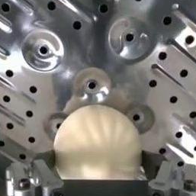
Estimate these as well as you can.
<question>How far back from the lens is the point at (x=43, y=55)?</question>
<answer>8 inches</answer>
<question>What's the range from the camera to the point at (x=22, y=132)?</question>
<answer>10 inches</answer>
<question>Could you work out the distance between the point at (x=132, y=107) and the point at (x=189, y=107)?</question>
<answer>2 inches</answer>
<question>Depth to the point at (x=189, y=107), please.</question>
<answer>9 inches</answer>
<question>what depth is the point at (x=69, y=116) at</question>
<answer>10 inches</answer>
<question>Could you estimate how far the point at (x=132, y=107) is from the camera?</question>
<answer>9 inches</answer>
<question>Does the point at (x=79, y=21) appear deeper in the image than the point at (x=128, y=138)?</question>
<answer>nope</answer>
